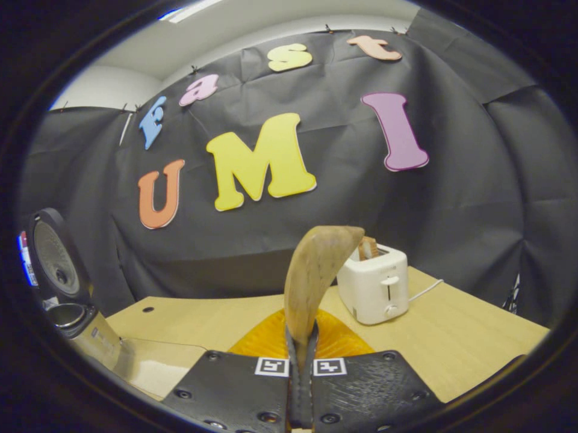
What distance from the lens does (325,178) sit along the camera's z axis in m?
0.575

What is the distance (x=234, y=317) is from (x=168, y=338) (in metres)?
0.226

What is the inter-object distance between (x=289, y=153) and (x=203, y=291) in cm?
67.2

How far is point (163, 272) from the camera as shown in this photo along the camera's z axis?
73.7 cm

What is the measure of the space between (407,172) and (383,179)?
8.4 centimetres

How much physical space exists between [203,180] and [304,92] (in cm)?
52.1

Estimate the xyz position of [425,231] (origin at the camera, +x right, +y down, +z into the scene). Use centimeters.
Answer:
(43.6, 4.3, 52.8)

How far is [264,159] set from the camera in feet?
2.048

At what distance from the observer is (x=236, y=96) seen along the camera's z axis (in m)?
0.667

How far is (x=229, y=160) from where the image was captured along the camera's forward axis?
65.9 centimetres

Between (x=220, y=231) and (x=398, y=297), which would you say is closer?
(x=398, y=297)

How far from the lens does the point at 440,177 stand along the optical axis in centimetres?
48.5

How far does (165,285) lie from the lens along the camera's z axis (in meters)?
0.743

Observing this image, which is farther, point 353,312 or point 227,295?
point 227,295

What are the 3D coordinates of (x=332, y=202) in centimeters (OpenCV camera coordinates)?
(12.7, -4.7, 57.0)

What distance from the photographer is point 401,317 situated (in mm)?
338

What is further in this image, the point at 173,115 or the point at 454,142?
the point at 173,115

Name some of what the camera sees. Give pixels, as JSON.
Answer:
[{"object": "worktop", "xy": [457, 349]}, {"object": "spoon", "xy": [313, 273]}]
